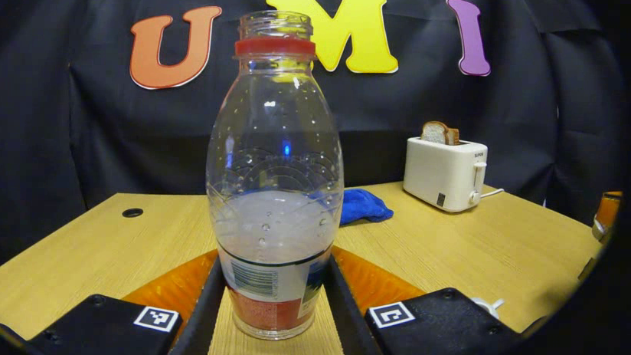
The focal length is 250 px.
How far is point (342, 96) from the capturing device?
22.25 inches

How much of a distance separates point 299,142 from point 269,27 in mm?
52

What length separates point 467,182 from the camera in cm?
42.1

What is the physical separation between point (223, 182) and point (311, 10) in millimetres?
638

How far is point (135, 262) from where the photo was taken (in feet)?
0.860

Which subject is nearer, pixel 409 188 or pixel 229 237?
pixel 229 237

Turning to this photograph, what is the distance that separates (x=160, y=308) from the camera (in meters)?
0.073

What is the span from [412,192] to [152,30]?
2.789 feet

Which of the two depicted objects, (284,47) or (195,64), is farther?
(195,64)

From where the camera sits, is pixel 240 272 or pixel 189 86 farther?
pixel 189 86

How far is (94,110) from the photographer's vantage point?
47.5 cm

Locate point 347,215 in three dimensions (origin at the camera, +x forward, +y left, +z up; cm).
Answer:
(42.9, -5.8, -7.7)

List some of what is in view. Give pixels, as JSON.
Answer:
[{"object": "water bottle", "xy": [274, 191]}]

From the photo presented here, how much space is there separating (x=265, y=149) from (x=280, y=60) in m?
0.039

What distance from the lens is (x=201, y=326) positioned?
76 millimetres

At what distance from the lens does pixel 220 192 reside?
9.1cm

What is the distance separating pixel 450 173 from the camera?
16.86 inches

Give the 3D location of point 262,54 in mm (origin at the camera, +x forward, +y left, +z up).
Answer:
(80, 19, 52)
